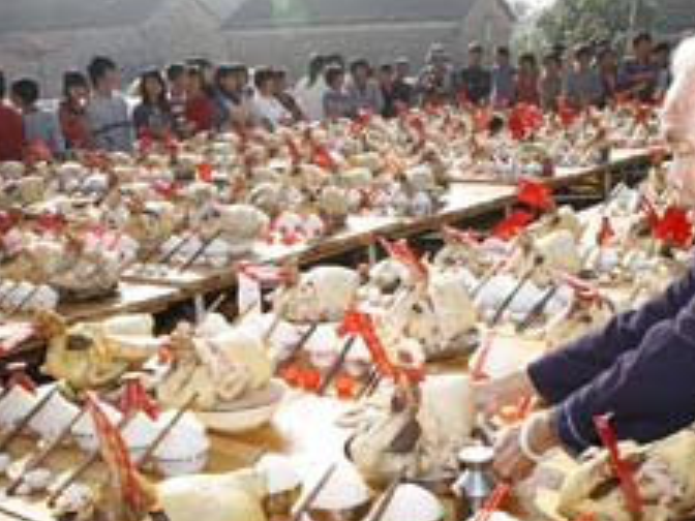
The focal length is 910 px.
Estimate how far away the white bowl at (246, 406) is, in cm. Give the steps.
Edges: (201, 422), (287, 387)
Physical size ≈ 37.0 cm
Apparent size = √((287 - 201)² + (422 - 387)²) = 93 px
Depth = focal length × physical size / apparent size = 910 × 37.0 / 93 = 362.0 cm
